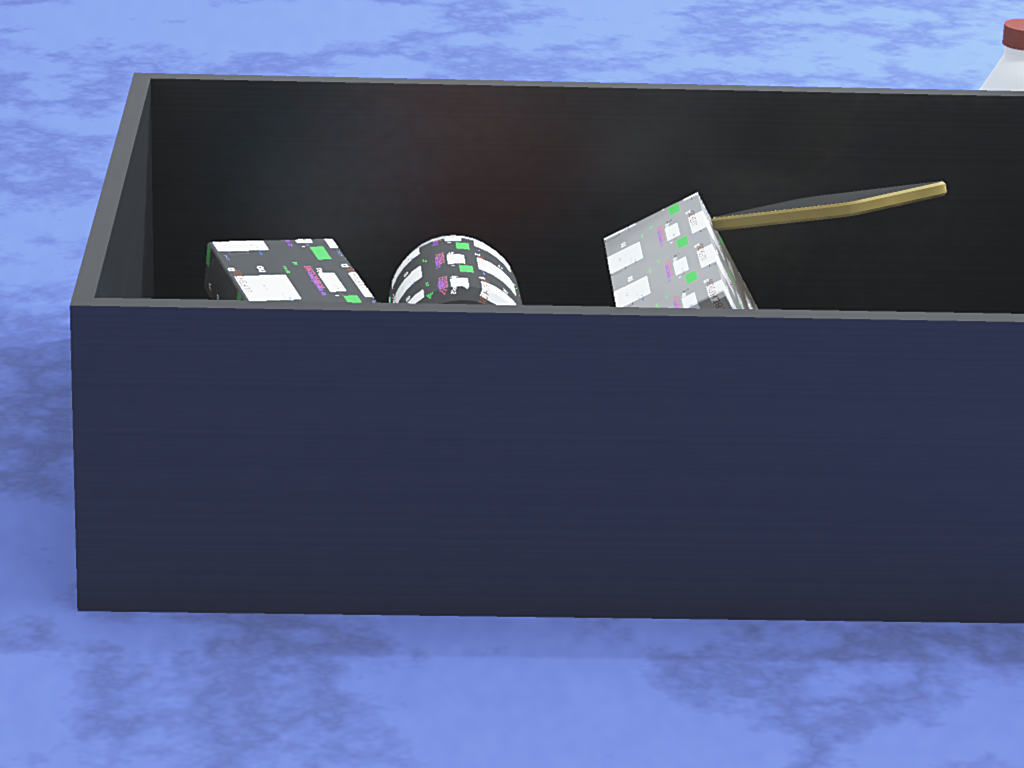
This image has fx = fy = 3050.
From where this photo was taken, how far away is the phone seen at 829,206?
1.74 m
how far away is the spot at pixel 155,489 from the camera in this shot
1.56 m
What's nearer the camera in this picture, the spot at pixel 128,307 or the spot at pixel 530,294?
the spot at pixel 128,307
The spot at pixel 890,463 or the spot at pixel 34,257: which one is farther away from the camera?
the spot at pixel 34,257
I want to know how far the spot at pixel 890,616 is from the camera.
1.60 m
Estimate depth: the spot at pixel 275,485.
1.56 m
